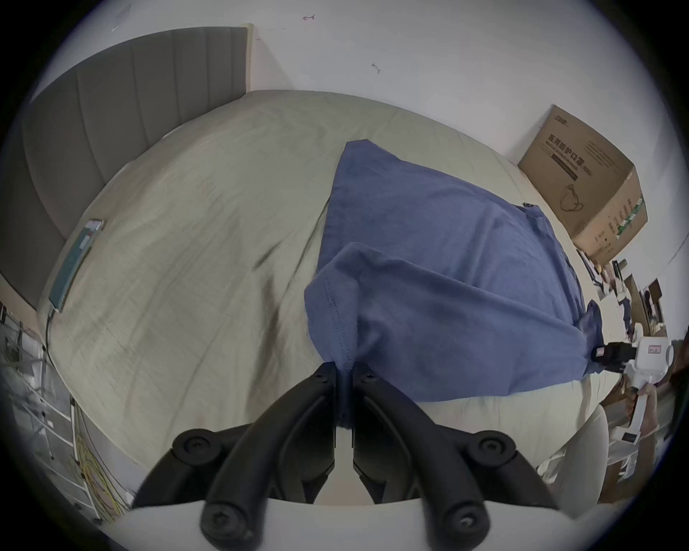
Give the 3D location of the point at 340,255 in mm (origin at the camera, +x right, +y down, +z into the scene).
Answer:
(-4, -19, 182)

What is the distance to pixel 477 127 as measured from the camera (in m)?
0.70

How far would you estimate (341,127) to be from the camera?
38.7 cm

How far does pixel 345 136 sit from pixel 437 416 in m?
0.47

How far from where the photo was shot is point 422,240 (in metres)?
0.23

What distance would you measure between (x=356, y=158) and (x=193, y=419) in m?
0.39

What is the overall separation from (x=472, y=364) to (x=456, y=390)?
0.03 metres

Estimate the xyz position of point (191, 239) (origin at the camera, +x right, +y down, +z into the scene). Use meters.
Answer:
(-0.164, -0.040, 0.177)

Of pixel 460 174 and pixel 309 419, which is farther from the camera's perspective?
pixel 460 174

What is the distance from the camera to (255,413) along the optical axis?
0.376ft

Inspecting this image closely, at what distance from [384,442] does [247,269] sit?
0.548ft

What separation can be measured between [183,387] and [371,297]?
0.17 metres

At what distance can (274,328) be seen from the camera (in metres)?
0.15

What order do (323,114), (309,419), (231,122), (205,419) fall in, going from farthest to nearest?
(323,114) > (231,122) > (205,419) > (309,419)

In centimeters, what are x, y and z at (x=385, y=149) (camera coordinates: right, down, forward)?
(8.0, -25.1, 34.9)

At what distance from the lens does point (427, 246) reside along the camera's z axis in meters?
0.22

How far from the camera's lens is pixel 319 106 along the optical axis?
0.49 metres

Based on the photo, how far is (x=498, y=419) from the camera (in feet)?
0.43

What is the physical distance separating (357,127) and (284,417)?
53.7 centimetres

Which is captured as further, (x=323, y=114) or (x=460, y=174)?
(x=323, y=114)

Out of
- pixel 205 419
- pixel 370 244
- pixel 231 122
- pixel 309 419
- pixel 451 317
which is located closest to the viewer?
pixel 309 419

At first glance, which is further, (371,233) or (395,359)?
(371,233)

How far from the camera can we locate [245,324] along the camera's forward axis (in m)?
0.15
